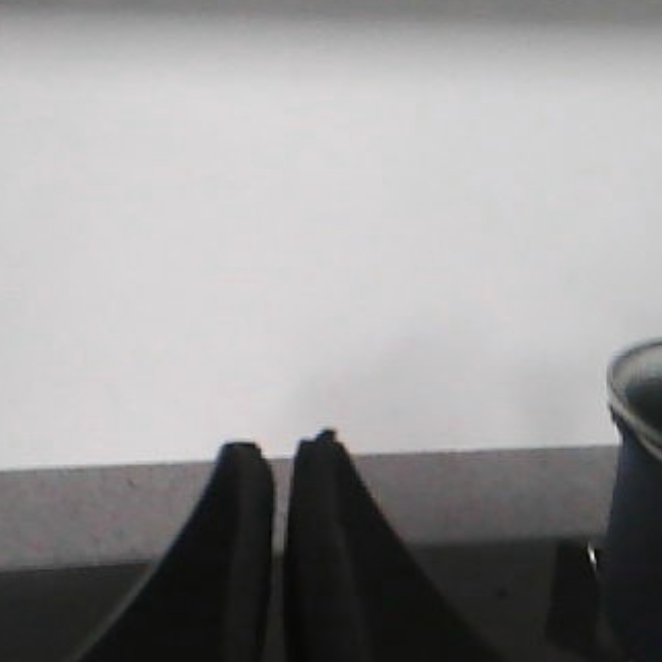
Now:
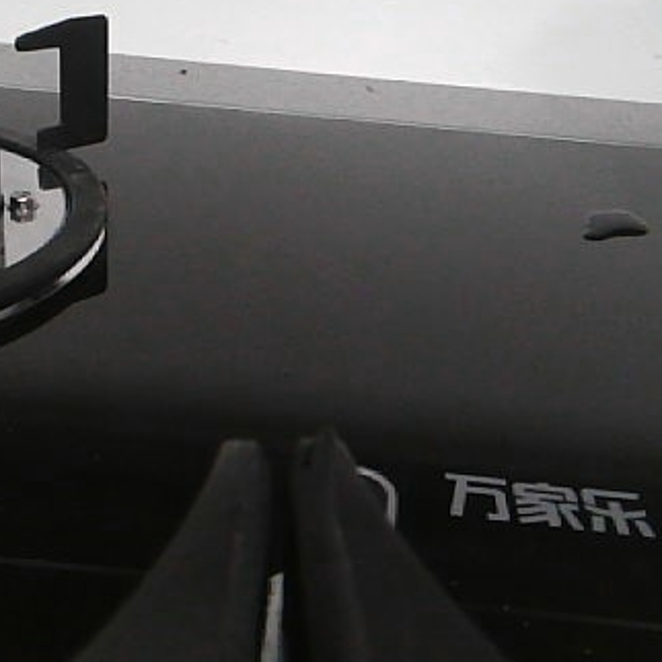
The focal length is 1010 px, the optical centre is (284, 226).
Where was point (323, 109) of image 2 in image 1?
[82, 533]
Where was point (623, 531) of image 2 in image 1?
out of view
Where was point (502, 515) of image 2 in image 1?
out of view
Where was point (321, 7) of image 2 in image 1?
[74, 407]
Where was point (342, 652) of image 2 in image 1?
on the gripper
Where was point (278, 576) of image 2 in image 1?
on the gripper
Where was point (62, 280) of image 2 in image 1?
out of view
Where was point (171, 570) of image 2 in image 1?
on the gripper
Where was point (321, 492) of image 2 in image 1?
on the gripper
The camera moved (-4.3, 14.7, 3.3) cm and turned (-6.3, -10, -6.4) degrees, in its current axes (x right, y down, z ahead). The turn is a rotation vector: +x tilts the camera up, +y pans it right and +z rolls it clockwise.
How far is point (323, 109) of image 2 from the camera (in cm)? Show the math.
Match in image 1: (82, 533)
Lens distortion: small
Corrected for the turn = (82, 533) rotated by (6.3, 10, 6.4) degrees = (238, 396)
Disparity in y = 396 - 109 = 287 px
Pixels from centre = 396 - 226 = 170 px
Depth = (focal length * move down - pixels from centre * move ahead) / disparity = (1010 * 14.7 - 170 * 3.3) / 287 = (14847 - 561) / 287 = 14286 / 287 = 49.8 cm
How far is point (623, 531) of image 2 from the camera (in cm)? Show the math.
Match in image 1: out of view, so can't triangulate
Depth by eye: about 23.2 cm
